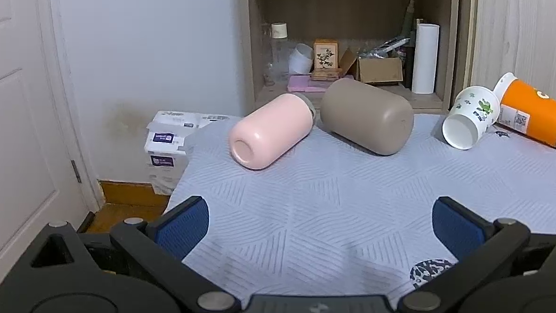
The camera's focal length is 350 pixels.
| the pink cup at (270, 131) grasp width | 6cm |
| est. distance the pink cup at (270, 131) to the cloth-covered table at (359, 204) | 13cm |
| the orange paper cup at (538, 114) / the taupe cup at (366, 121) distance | 26cm |
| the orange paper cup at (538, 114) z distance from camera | 43cm |
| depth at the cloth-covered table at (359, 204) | 34cm |
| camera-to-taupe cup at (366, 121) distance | 41cm |
